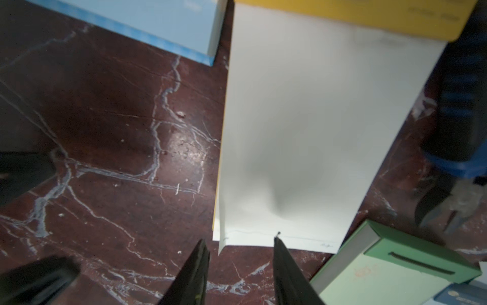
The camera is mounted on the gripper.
Query: If you faced the camera, which of your ears, left or right, would be nearer to the pale green page at (374, 282)?
Result: left
Query: When the gripper slides sideways to push the pale green page at (374, 282), which side of the gripper leads, right or left, from the camera's view?
Result: right
Query: Scanning this photo from top to bottom, which do you reach first, the yellow header at (435, 19) or the pale green page at (374, 282)?
Result: the yellow header
Query: If pixel size alone were used to judge real size, would that method overestimate or underestimate the yellow header at (435, 19) relative to the pale green page at (374, 282)?
Result: overestimate
